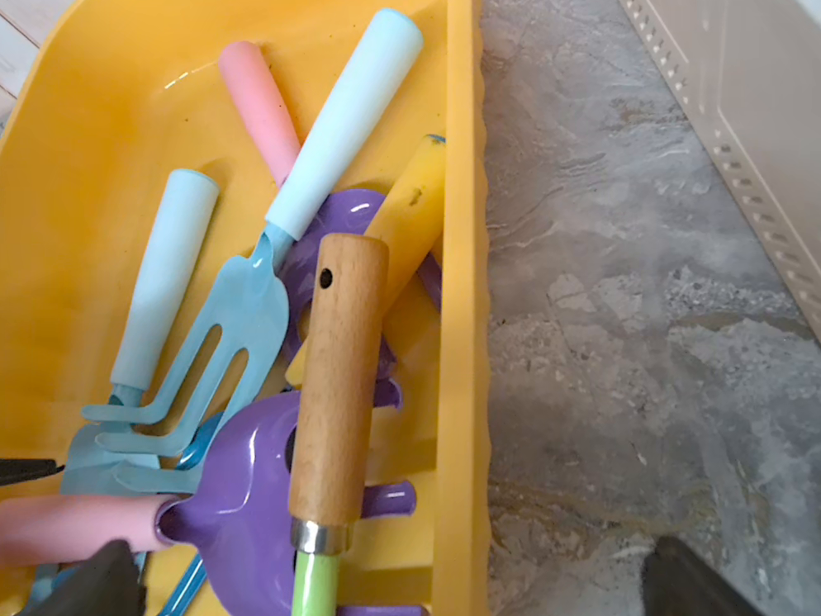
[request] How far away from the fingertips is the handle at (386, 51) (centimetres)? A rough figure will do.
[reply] About 21 cm from the handle at (386, 51).
